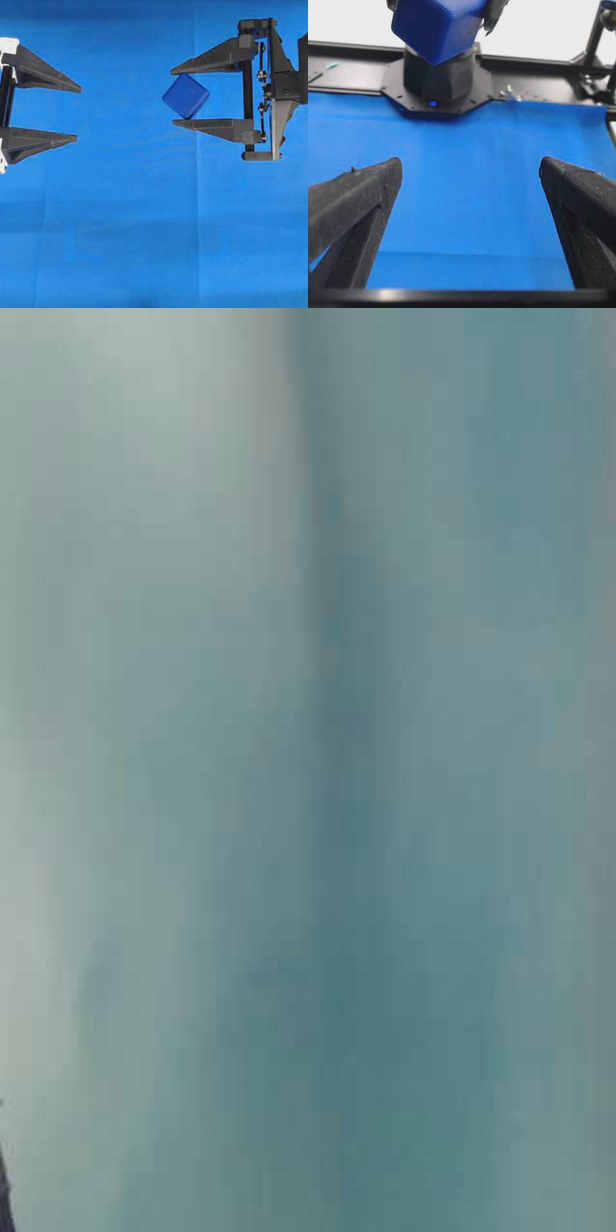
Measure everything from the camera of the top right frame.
Find the depth of pixel (409,200). (in centimetres) A rough figure will do. Answer in a sentence. I'd estimate 55 centimetres.
Find the depth of pixel (357,20). (in centimetres) A rough figure will do. Answer in a sentence. I'd estimate 97 centimetres.
Find the depth of the blue cloth at (458,193). (in centimetres) A rough figure will do. Answer in a sentence. I'd estimate 57 centimetres.
Find the depth of pixel (309,138). (in centimetres) A rough figure will do. Answer in a sentence. I'd estimate 62 centimetres.
Find the depth of pixel (502,248). (in centimetres) A rough figure will do. Answer in a sentence. I'd estimate 51 centimetres.
Find the depth of pixel (335,272). (in centimetres) A rough figure will do. Answer in a sentence. I'd estimate 13 centimetres.
which one closer to camera, pixel (387,18) or pixel (393,107)? Tell me briefly. Pixel (393,107), by the look of it.
what is distance between the blue cloth at (458,193) and pixel (387,18)
(in centimetres) A rough figure will do. Tell me briefly. Approximately 60 centimetres.
